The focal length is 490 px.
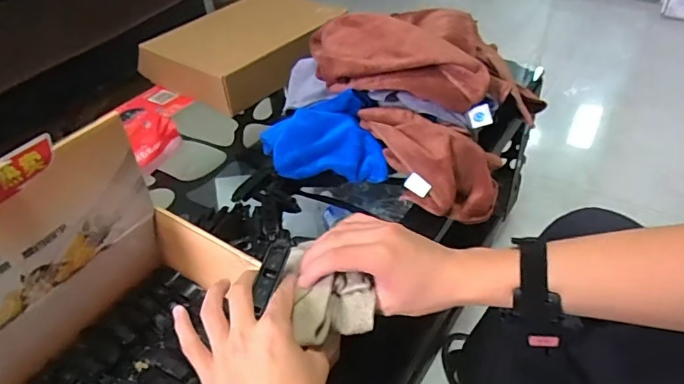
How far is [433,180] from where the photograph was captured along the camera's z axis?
26.59 inches

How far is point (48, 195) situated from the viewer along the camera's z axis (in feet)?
1.455

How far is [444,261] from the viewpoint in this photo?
0.416 metres

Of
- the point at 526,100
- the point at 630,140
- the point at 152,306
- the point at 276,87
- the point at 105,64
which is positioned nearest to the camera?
the point at 152,306

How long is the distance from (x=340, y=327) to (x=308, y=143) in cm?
36.6

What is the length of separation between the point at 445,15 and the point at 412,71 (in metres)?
0.182

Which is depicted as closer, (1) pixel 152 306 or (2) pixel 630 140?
(1) pixel 152 306

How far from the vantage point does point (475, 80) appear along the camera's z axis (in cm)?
70.9

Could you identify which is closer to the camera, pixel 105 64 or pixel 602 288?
pixel 602 288

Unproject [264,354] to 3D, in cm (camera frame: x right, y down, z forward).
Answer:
(-5.7, 12.0, 35.9)

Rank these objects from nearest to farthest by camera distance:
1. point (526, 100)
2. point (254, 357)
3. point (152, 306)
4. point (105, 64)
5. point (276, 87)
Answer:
point (254, 357)
point (152, 306)
point (526, 100)
point (276, 87)
point (105, 64)

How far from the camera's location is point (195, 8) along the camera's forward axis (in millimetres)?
1670

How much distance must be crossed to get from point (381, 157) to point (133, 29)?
1.213m

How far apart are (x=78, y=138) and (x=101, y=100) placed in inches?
53.02

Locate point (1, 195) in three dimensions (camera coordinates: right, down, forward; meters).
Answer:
(-0.282, 0.003, 0.406)

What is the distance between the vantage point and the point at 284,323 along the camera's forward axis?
38.1 centimetres

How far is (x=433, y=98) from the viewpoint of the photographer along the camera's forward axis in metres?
0.723

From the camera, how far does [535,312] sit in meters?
0.405

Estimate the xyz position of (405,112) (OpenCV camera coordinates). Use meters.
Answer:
(0.094, -0.118, 0.725)

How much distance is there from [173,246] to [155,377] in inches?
5.82

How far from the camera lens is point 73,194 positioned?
466 millimetres

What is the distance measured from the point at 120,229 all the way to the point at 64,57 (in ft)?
4.037

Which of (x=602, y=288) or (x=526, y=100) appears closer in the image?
(x=602, y=288)
